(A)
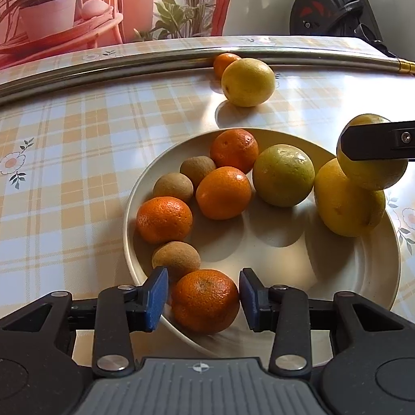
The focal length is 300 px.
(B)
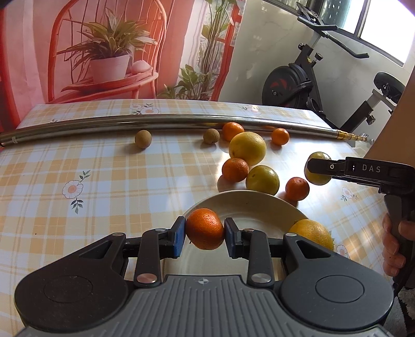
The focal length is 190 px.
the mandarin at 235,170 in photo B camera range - 0.265 m
